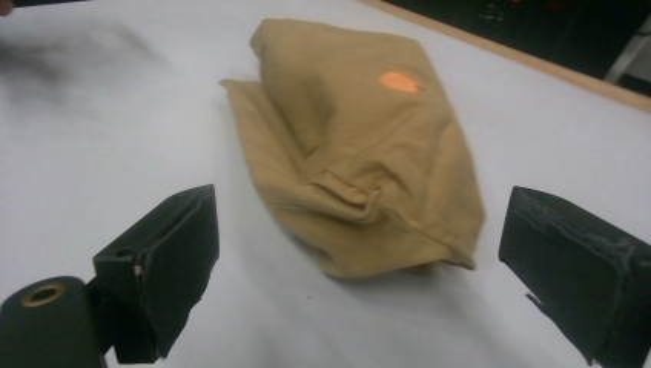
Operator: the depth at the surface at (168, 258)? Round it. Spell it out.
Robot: Seven centimetres
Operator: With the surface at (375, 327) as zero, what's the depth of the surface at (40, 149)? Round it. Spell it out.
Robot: Eight centimetres
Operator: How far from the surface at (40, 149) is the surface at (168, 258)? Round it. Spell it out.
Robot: Twenty-three centimetres
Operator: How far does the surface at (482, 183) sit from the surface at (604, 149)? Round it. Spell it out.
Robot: Thirteen centimetres
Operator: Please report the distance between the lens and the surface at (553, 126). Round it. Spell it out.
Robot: Twenty-nine centimetres
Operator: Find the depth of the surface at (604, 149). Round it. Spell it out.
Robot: Twenty-seven centimetres
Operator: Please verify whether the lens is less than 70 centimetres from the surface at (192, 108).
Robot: Yes
